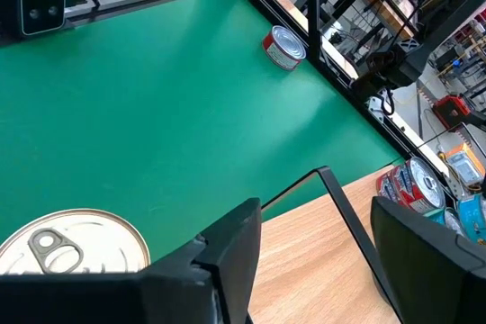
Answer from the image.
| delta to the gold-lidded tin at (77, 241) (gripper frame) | left: 5.8 in, then down: 2.4 in, then forward: 2.6 in |
